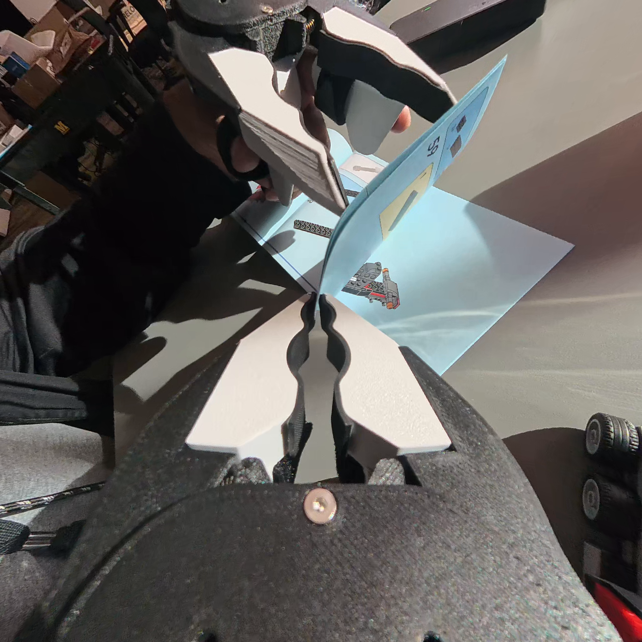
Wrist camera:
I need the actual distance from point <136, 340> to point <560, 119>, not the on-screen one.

Best guess: 413 millimeters.

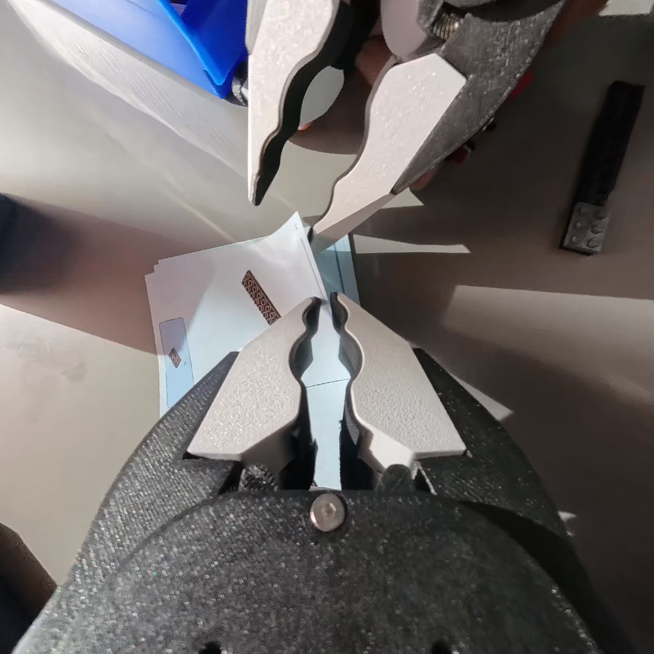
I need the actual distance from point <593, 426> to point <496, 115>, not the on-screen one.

Best guess: 182 millimeters.

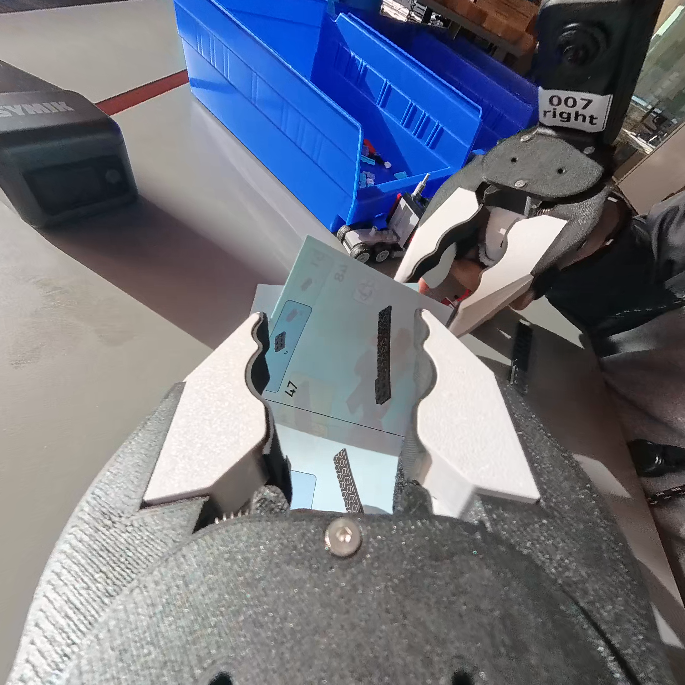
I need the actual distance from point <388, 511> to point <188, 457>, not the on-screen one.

Best guess: 144 millimeters.

